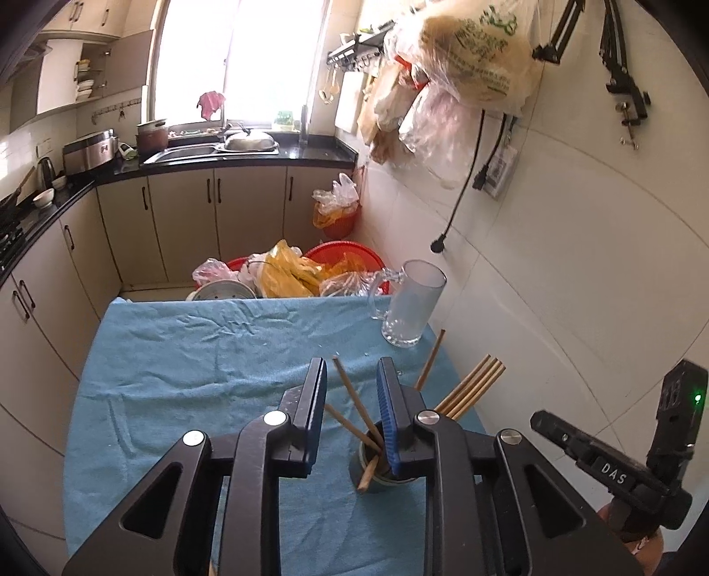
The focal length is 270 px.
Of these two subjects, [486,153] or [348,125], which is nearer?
[486,153]

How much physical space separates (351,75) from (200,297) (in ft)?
4.39

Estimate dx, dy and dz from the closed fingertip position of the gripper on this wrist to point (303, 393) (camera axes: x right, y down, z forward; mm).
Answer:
(-18, 1, -35)

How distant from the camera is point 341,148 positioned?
142.2 centimetres

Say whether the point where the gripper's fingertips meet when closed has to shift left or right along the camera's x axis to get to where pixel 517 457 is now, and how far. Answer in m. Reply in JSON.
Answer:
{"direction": "right", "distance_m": 0.047}

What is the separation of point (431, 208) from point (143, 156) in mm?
1620

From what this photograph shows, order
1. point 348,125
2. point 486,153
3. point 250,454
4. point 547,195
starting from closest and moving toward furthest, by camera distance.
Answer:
point 250,454
point 547,195
point 486,153
point 348,125

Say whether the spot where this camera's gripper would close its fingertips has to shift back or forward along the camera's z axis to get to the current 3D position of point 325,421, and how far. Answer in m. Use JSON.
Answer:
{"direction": "forward", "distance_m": 0.237}

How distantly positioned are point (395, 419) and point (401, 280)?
14.71 inches

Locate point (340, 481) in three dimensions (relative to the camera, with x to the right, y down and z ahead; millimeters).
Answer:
(-15, 247, 302)

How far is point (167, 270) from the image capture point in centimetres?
133.1

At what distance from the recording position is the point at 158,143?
3.690ft

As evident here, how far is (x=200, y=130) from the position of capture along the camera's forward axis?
1.35m

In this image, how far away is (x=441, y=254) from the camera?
2.260 ft

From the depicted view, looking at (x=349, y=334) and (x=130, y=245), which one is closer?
(x=349, y=334)

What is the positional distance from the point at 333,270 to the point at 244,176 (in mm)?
705

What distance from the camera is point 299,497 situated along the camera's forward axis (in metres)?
0.27

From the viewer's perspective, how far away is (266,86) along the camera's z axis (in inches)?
50.70

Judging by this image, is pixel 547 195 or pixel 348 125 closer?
pixel 547 195

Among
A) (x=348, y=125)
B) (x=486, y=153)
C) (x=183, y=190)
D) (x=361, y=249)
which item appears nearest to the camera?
(x=486, y=153)

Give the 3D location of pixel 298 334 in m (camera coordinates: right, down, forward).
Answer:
(-0.096, 0.071, 0.484)

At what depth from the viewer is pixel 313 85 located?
1.30 metres

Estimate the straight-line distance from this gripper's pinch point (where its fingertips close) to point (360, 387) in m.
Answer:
0.31

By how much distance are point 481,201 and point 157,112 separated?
1.97 metres

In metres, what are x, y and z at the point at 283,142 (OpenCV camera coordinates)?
(-0.410, -0.919, 1.419)

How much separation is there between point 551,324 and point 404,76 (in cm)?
69.8

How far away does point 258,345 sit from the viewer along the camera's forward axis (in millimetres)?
446
